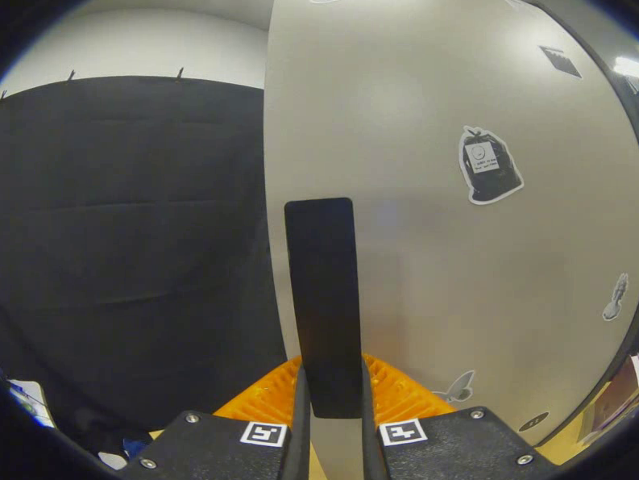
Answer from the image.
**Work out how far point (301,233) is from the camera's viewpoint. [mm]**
110 millimetres.

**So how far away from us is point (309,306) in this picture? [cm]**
11.2 centimetres.

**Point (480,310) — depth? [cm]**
12.1 centimetres.

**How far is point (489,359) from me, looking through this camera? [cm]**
11.9 centimetres.

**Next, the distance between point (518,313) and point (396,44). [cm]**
21.9 centimetres.

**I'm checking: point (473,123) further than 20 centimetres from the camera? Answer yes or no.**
No.

